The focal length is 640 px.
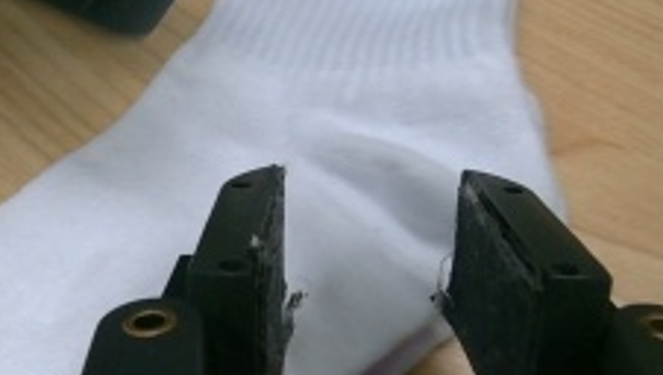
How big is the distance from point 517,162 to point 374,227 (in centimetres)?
3.1

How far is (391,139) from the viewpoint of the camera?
0.13 metres

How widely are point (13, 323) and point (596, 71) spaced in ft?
0.47

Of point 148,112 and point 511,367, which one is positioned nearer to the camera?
point 511,367

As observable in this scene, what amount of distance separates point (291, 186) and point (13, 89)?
0.09 m

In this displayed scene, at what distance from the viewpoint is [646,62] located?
0.16m

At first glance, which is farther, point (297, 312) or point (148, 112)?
point (148, 112)

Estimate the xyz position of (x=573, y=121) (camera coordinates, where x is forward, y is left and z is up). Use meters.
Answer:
(0.150, -0.056, 0.015)

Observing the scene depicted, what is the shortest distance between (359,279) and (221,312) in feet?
0.14

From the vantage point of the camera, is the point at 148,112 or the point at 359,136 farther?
the point at 148,112

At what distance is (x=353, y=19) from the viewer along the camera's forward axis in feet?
0.53

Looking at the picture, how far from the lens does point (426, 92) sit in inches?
5.37

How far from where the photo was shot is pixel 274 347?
0.271 ft

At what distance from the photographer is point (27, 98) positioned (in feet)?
0.52

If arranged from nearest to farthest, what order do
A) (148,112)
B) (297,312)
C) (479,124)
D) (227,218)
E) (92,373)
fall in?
(92,373) → (227,218) → (297,312) → (479,124) → (148,112)

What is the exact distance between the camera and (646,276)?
5.04 inches

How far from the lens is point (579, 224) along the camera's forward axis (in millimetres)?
135

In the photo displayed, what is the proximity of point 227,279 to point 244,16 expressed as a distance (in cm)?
10.9

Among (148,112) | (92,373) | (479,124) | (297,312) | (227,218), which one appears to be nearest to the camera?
(92,373)

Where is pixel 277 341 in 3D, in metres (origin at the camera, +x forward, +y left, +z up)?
(0.085, 0.007, -0.021)

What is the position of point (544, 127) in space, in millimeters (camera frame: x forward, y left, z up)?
(149, -49, 14)

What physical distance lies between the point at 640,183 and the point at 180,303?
111 mm

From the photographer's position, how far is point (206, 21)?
16.4 cm
